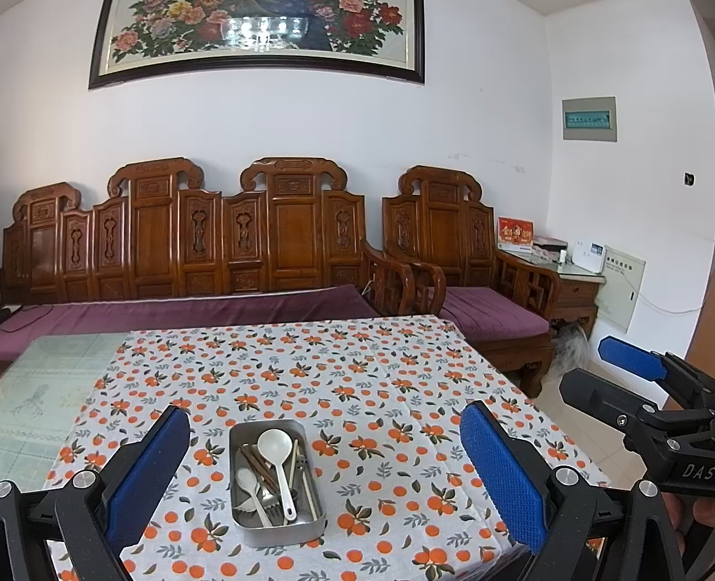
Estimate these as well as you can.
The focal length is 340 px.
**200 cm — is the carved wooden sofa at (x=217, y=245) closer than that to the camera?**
Yes

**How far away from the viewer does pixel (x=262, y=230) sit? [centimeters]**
Maybe 157.7 cm.

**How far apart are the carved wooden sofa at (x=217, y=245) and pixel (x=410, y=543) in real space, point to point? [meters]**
Close to 1.488 m.

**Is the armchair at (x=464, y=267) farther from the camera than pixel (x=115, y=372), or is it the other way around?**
The armchair at (x=464, y=267) is further away.

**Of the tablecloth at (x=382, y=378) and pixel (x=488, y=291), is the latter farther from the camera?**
Yes

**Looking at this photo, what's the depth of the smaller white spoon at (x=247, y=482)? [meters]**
Maybe 0.427 m.

